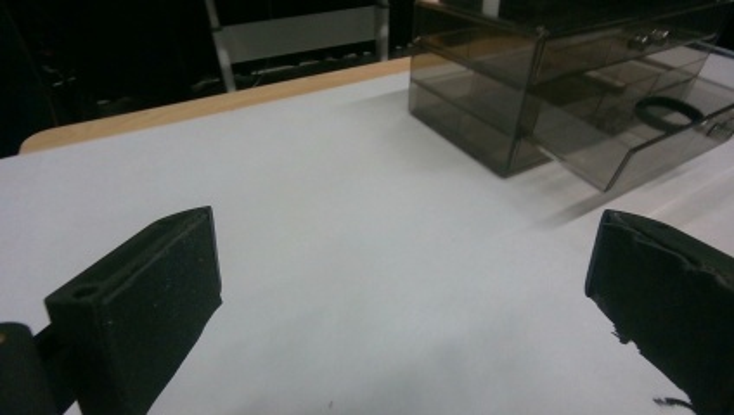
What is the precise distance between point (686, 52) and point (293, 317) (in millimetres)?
383

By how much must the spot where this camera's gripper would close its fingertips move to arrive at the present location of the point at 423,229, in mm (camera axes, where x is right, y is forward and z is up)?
(27, 135, -7)

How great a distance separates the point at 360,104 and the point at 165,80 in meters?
1.459

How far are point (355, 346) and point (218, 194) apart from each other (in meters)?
0.164

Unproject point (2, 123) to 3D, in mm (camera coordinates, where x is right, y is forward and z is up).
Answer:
(-1078, 1105, 250)

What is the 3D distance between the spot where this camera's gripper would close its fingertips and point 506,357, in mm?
109

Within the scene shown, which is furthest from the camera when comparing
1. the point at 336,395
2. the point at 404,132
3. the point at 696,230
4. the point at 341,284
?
the point at 404,132

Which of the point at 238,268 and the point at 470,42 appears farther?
the point at 470,42

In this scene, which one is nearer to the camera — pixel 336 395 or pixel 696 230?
pixel 336 395

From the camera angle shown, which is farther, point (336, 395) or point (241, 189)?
point (241, 189)

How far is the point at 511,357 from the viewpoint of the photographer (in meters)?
0.180

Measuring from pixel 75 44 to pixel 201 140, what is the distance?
5.172ft

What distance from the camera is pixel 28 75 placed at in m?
1.079

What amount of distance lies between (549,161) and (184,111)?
383mm

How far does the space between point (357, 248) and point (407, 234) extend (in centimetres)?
3.5

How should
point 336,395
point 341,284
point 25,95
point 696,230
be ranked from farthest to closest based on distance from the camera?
point 25,95 > point 696,230 > point 341,284 > point 336,395

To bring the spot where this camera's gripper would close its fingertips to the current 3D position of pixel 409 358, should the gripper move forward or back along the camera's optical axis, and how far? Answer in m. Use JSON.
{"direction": "forward", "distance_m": 0.067}

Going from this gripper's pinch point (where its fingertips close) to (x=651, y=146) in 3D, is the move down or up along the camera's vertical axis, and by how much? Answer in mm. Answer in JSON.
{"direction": "up", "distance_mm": 43}

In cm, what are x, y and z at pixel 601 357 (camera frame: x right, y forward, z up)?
(11.3, 17.9, -7.2)

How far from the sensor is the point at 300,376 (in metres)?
0.175

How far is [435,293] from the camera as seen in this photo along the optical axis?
0.210 metres

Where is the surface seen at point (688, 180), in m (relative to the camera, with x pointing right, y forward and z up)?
(0.246, 0.285, 0.021)

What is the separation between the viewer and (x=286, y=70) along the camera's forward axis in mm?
2072

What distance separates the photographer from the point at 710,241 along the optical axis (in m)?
0.237

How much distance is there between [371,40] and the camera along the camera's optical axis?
204.1 centimetres

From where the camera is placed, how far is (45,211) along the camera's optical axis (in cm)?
27.2

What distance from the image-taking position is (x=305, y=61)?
6.844 ft
